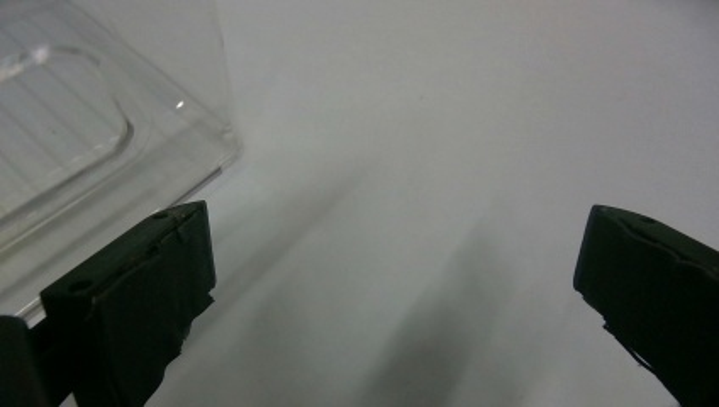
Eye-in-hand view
distance from camera to pixel (131,338): 61 mm
distance from camera to pixel (66,268): 111 mm
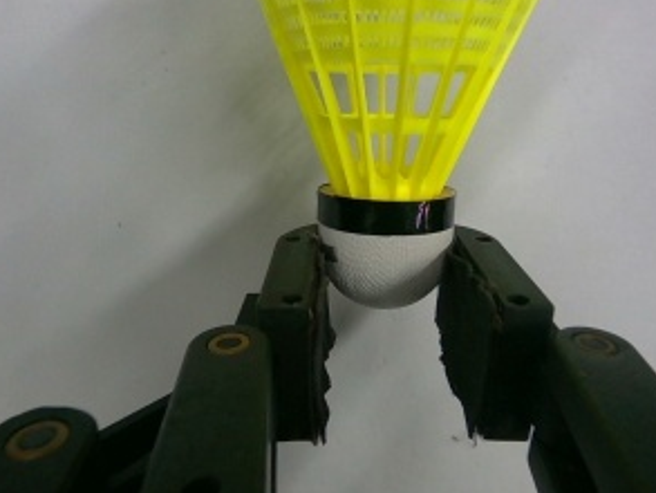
distance from camera to pixel (556,285): 138 mm
distance from camera to pixel (267,205): 128 mm
